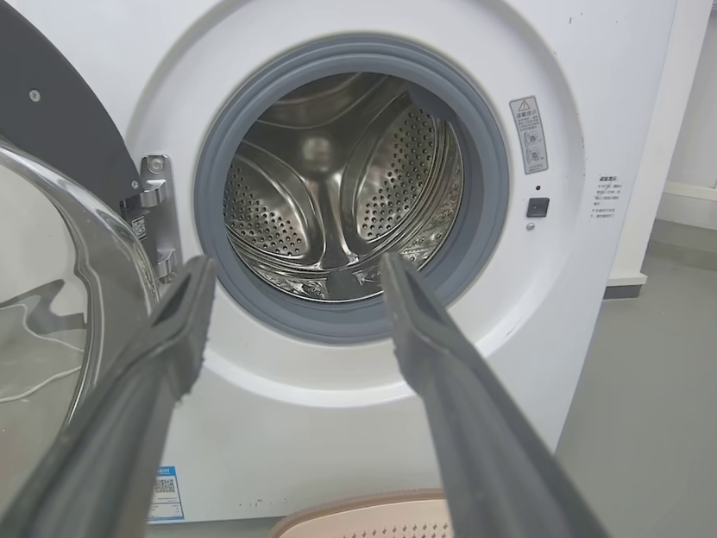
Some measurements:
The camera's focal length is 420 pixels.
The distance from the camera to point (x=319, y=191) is 82.3 centimeters.
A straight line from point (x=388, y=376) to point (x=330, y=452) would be 13.1 centimeters long.
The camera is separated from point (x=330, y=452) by 57.2 centimeters.
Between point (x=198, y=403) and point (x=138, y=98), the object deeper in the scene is point (x=198, y=403).
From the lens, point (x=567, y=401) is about 60.4 centimeters away.
